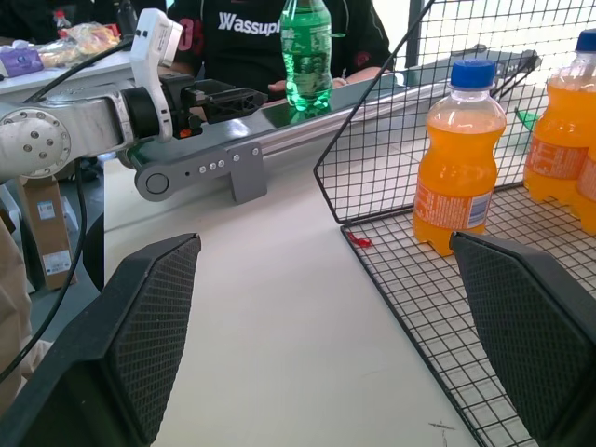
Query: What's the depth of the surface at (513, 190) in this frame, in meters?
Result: Approximately 0.395 m.
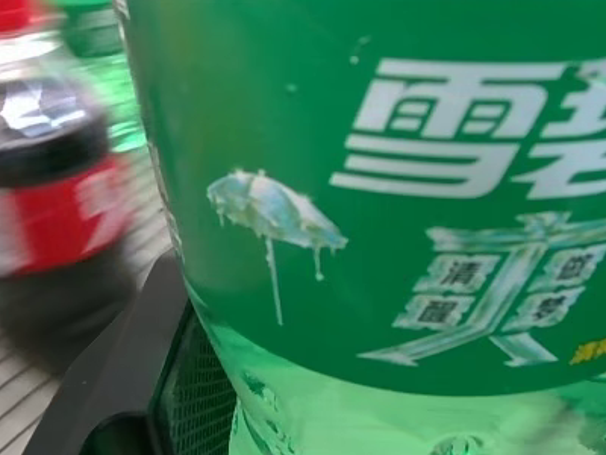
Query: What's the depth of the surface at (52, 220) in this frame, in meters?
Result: Approximately 0.206 m.
